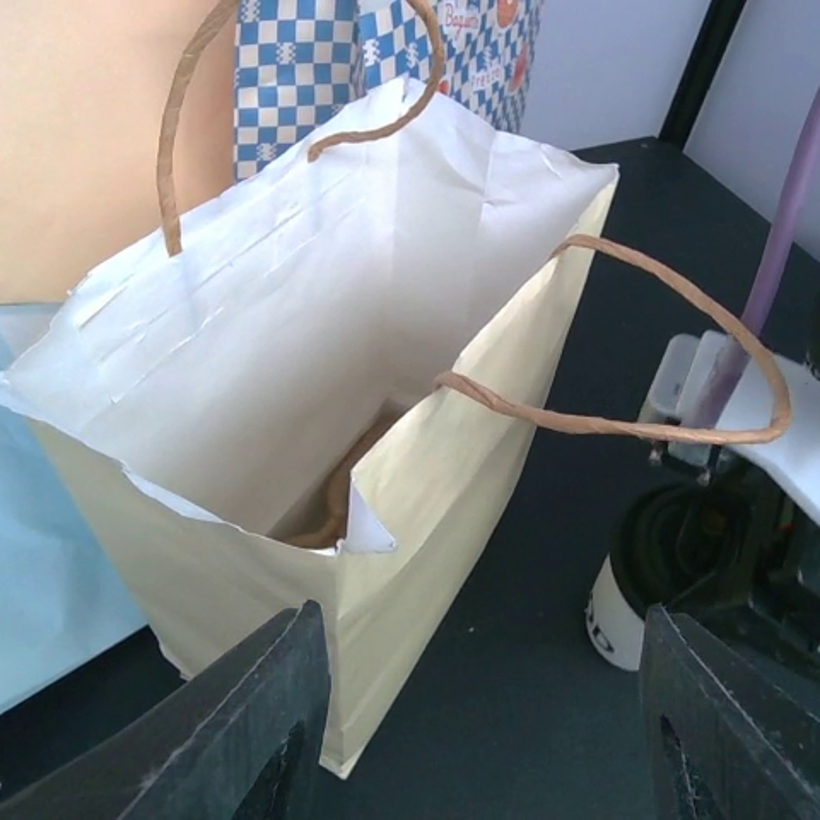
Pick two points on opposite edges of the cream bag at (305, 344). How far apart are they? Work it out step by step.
True span ≈ 24.2 cm
Edges: (143, 608), (454, 103)
Span in the image = √((454 − 143)² + (608 − 103)²) = 593 px
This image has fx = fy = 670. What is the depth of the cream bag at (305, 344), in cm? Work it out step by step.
Depth = focal length × true span / span in the image = 670 × 24.2 / 593 = 27.3 cm
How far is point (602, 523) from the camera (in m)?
0.487
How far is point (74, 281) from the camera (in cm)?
42.6
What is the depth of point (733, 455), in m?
0.249
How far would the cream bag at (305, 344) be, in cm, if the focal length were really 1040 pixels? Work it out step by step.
Depth = focal length × true span / span in the image = 1040 × 24.2 / 593 = 42.4 cm
